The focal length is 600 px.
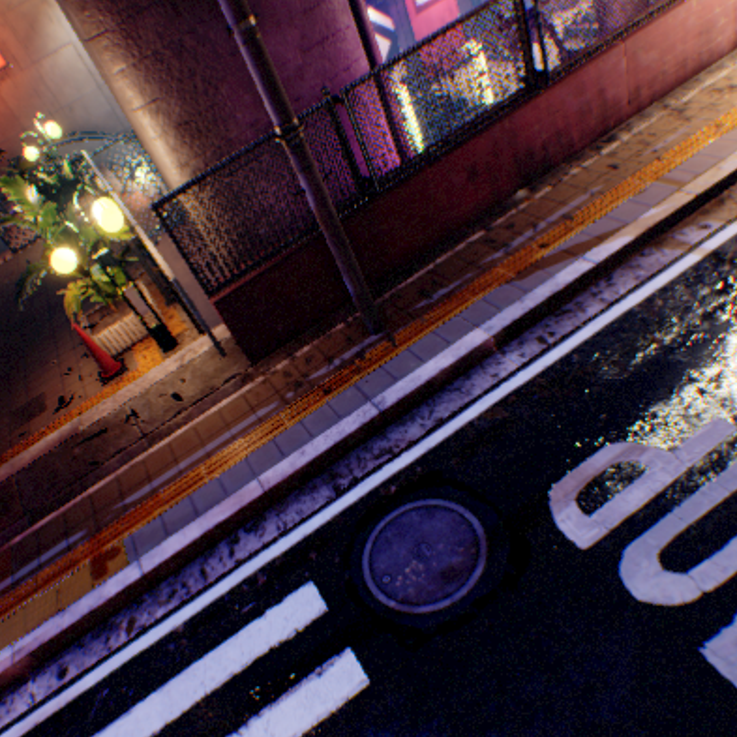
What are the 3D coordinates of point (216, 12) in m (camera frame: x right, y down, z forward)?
(-1.77, -4.06, 7.05)

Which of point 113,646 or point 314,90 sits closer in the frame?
point 113,646

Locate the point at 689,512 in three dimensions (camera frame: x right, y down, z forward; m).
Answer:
(2.27, 1.05, 4.38)

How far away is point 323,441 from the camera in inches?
234

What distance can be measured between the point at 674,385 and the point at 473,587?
8.10 ft

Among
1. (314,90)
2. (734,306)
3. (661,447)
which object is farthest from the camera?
(314,90)

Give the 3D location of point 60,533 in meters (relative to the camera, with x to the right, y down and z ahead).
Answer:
(-3.39, 1.83, 6.29)

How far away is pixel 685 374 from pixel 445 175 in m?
3.69

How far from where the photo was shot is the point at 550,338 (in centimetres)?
621

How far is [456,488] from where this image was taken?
17.1 ft

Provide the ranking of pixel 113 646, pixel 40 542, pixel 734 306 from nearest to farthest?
pixel 113 646 < pixel 734 306 < pixel 40 542

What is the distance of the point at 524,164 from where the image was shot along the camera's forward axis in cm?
799

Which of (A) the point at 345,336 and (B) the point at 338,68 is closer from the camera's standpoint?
(A) the point at 345,336

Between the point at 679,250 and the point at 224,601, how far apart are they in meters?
5.73

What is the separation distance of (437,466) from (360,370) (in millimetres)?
1569

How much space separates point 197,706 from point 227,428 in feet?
9.62

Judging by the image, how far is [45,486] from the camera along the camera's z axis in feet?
22.5

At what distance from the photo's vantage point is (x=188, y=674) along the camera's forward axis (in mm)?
4722

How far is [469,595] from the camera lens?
444cm

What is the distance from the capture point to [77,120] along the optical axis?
2142cm

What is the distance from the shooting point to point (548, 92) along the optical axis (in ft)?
25.3

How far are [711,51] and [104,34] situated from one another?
7815 mm

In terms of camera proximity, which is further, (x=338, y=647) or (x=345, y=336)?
(x=345, y=336)
